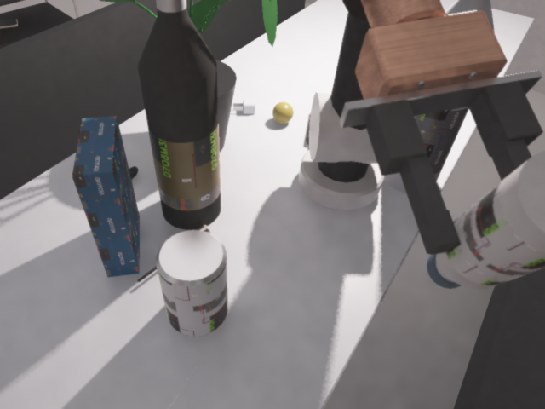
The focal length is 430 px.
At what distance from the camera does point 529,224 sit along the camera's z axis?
0.194 metres

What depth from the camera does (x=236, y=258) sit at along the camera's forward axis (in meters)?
0.587

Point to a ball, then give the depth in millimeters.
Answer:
(283,112), 788 millimeters

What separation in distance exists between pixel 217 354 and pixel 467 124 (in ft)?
2.133

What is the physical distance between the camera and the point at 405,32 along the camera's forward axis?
0.946ft

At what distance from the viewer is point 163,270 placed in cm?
43.4

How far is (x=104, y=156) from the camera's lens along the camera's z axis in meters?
0.452

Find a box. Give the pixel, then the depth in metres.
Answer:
(108, 194), 0.455 metres

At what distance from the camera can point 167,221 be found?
624 mm

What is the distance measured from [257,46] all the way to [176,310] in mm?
758

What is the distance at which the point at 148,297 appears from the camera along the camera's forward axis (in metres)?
0.535

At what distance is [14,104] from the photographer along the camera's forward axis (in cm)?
78.2

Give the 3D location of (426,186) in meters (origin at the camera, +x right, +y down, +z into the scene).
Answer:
(0.092, -0.011, 0.265)

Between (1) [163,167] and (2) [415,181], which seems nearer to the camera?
(2) [415,181]

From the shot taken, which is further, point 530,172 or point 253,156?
point 253,156

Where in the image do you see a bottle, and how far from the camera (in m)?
(530, 221), 0.193 m

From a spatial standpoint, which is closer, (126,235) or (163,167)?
(126,235)

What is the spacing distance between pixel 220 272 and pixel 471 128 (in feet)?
2.053

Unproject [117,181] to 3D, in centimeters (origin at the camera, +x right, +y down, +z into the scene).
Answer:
(-16.6, -2.4, 45.7)

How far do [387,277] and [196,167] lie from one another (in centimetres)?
28.9

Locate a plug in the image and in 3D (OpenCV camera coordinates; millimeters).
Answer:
(246,106), at (-50, -184, 819)
